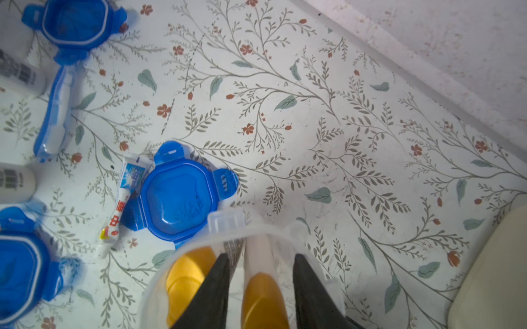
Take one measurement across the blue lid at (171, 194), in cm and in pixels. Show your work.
True span ~ 8.0 cm
Opposite edges: (145, 179), (207, 215)
Apparent span = sqrt((207 - 145)**2 + (215 - 179)**2) = 72 px
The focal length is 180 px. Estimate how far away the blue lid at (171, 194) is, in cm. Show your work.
Depth = focal length * true span / apparent span = 180 * 8.0 / 72 = 20.0 cm
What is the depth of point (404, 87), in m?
0.260
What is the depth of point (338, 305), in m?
0.202
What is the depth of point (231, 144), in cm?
23.1
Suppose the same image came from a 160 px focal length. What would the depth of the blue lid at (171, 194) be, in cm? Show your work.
Depth = focal length * true span / apparent span = 160 * 8.0 / 72 = 17.8 cm
